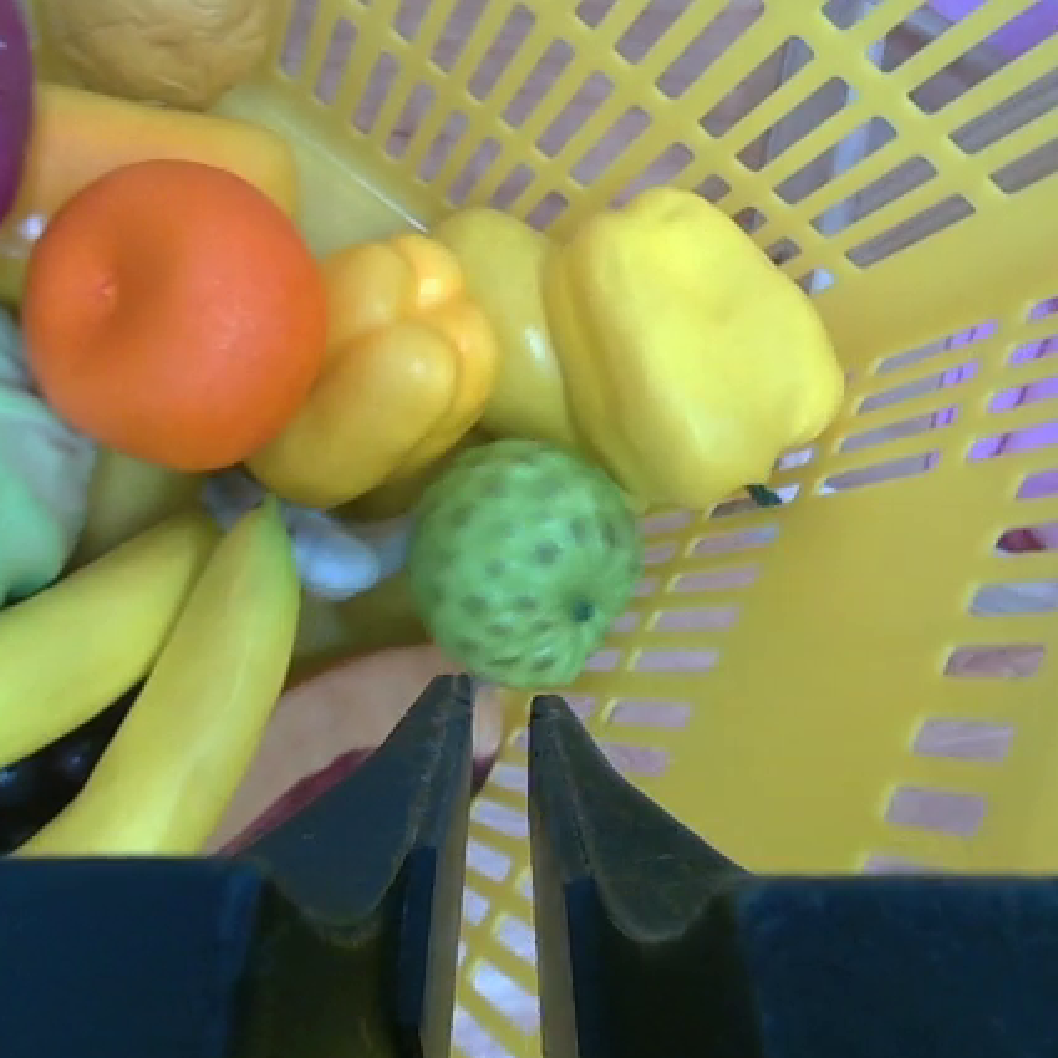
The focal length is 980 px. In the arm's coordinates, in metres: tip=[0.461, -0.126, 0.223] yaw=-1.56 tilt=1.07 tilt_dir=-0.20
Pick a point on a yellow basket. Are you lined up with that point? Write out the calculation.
Yellow basket: at (847, 683)
Where the gripper would land, going straight down: (304, 722)
Error right in the image: about 0.103 m
Error up in the image: about 0.010 m
Image right, in the arm's axes = (cos(yaw), sin(yaw)) = (cos(-1.56), sin(-1.56)) = (0.011, -1.000)
Image up, in the arm's axes = (-sin(yaw), cos(yaw)) = (1.000, 0.011)
Move = error right * image right + error up * image up = 0.103 * (0.011, -1.000) + 0.010 * (1.000, 0.011) = (0.011, -0.103) m
Target = tip + move = (0.461, -0.126) + (0.011, -0.103) = (0.472, -0.229) m
Distance to move = sqrt(0.011^2 + (-0.103)^2) = 0.104 m
Lined up (within 0.02 m)? 0.104 >= 0.02, so no
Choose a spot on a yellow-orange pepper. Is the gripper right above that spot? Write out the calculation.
Yellow-orange pepper: at (404, 384)
Where the gripper would land, going straight down: (304, 722)
Error right in the image: about 0.014 m
Error up in the image: about 0.094 m
Image right, in the arm's axes = (cos(yaw), sin(yaw)) = (cos(-1.56), sin(-1.56)) = (0.011, -1.000)
Image up, in the arm's axes = (-sin(yaw), cos(yaw)) = (1.000, 0.011)
Move = error right * image right + error up * image up = 0.014 * (0.011, -1.000) + 0.094 * (1.000, 0.011) = (0.094, -0.013) m
Target = tip + move = (0.461, -0.126) + (0.094, -0.013) = (0.555, -0.139) m
Distance to move = sqrt(0.094^2 + (-0.013)^2) = 0.095 m
Lined up (within 0.02 m)? 0.095 >= 0.02, so no
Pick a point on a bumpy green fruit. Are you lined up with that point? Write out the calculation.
Bumpy green fruit: at (526, 538)
Where the gripper would land, going straight down: (304, 722)
Error right in the image: about 0.055 m
Error up in the image: about 0.055 m
Image right, in the arm's axes = (cos(yaw), sin(yaw)) = (cos(-1.56), sin(-1.56)) = (0.011, -1.000)
Image up, in the arm's axes = (-sin(yaw), cos(yaw)) = (1.000, 0.011)
Move = error right * image right + error up * image up = 0.055 * (0.011, -1.000) + 0.055 * (1.000, 0.011) = (0.056, -0.054) m
Target = tip + move = (0.461, -0.126) + (0.056, -0.054) = (0.517, -0.180) m
Distance to move = sqrt(0.056^2 + (-0.054)^2) = 0.078 m
Lined up (within 0.02 m)? 0.078 >= 0.02, so no
